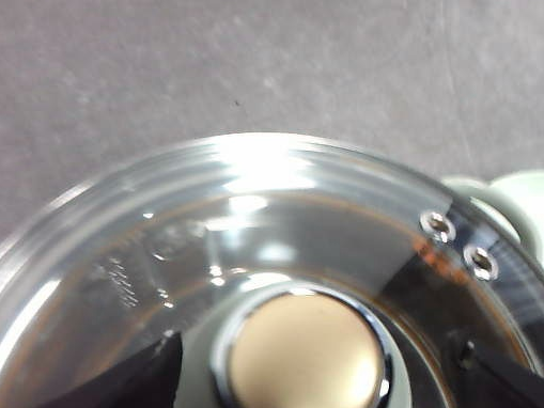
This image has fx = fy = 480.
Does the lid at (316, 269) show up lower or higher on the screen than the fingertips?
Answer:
Higher.
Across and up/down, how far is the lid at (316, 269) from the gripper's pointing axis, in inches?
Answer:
Right 0.1 inches / down 0.9 inches.
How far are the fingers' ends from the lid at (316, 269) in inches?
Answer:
4.4 inches.
